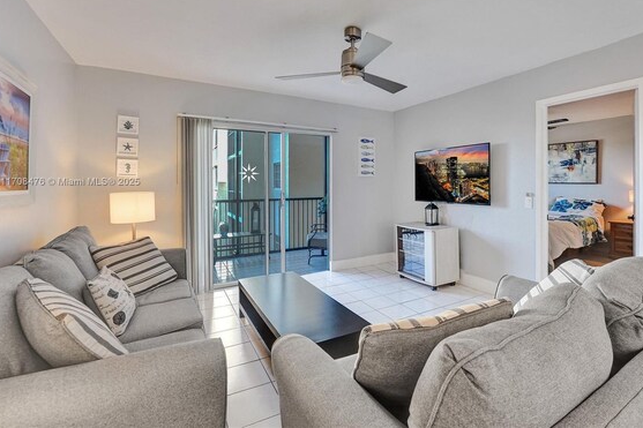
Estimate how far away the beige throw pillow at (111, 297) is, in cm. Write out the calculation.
Endpoints: (88, 280), (125, 330)
Real size ≈ 35.2 cm
Apparent size = sqrt((125 - 88)^2 + (330 - 280)^2) = 62 px
Focal length ≈ 320 px
Distance = focal length * real size / apparent size = 320 * 35.2 / 62 = 181.7 cm
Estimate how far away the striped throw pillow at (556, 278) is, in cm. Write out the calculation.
Endpoints: (514, 305), (594, 269)
Real size ≈ 40.7 cm
Apparent size = sqrt((594 - 514)^2 + (305 - 269)^2) = 88 px
Distance = focal length * real size / apparent size = 320 * 40.7 / 88 = 148.0 cm
